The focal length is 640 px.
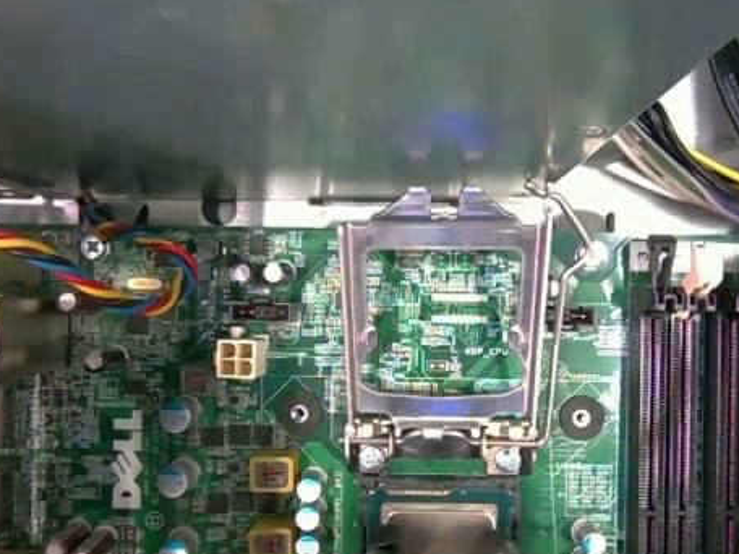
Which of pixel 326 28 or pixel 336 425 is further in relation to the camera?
pixel 336 425

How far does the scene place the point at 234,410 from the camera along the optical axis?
6.77 inches

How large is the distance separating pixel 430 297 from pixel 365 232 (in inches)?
1.32

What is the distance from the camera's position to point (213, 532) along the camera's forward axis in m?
0.17

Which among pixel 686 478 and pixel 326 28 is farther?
pixel 686 478

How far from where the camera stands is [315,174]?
0.471ft

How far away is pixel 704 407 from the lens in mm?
163

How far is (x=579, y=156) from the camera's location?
121 millimetres

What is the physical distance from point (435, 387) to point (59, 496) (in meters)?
0.10

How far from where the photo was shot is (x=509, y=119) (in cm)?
9.8

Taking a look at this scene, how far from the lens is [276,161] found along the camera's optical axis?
0.13 m

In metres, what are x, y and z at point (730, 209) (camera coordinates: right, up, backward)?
(0.092, 0.017, -0.158)

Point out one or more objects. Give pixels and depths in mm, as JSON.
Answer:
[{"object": "socket", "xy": [414, 483], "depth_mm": 166}]

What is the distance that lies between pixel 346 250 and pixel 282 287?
1.27 inches

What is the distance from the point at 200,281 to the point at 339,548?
0.08 meters

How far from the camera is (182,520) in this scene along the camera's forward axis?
0.563 feet

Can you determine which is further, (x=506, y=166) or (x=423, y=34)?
(x=506, y=166)

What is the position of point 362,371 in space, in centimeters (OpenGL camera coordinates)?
(-0.2, -2.5, -16.6)
